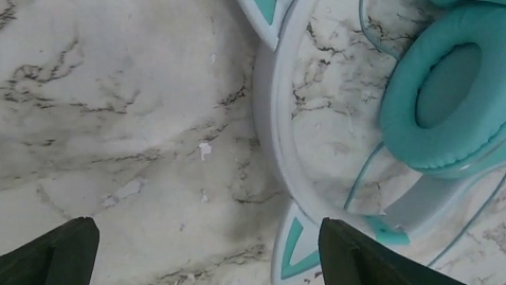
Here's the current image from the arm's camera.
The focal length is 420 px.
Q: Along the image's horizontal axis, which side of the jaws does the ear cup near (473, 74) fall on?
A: right
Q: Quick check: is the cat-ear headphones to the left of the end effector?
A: nope
